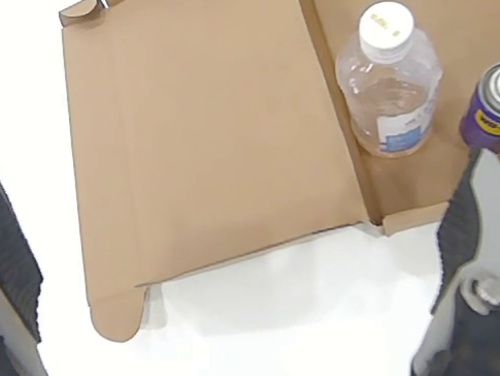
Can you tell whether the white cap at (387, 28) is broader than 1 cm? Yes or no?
Yes.
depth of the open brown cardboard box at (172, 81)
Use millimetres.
480 mm.
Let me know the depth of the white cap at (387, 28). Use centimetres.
27.3 cm.
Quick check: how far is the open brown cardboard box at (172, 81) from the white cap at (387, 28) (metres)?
0.254 m.
